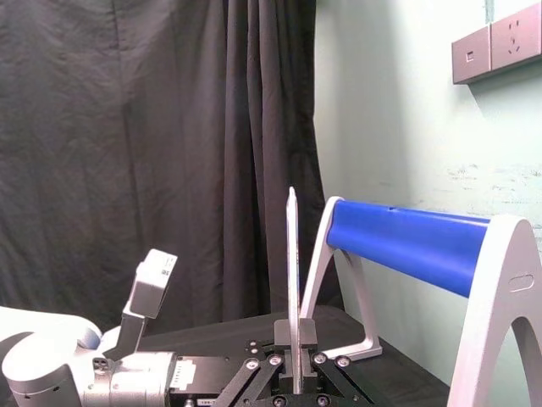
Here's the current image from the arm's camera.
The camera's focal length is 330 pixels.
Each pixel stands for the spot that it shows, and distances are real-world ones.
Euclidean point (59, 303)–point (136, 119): 73 cm
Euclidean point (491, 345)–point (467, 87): 62 cm
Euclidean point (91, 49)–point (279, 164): 81 cm
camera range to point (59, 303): 121 cm
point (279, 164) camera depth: 90 cm
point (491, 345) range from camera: 26 cm
